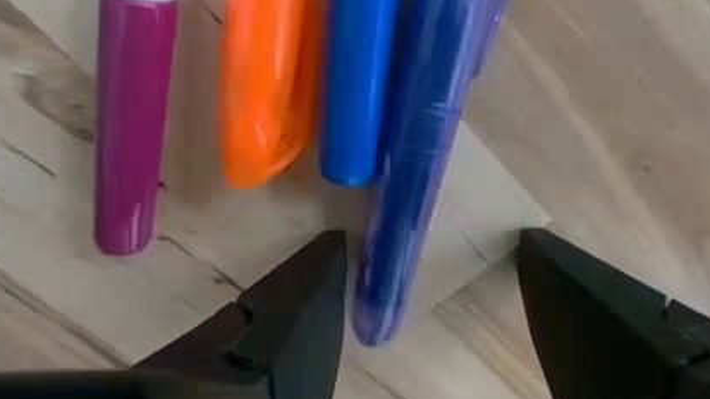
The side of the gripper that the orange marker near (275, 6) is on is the left.
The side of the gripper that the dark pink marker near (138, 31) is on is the left.
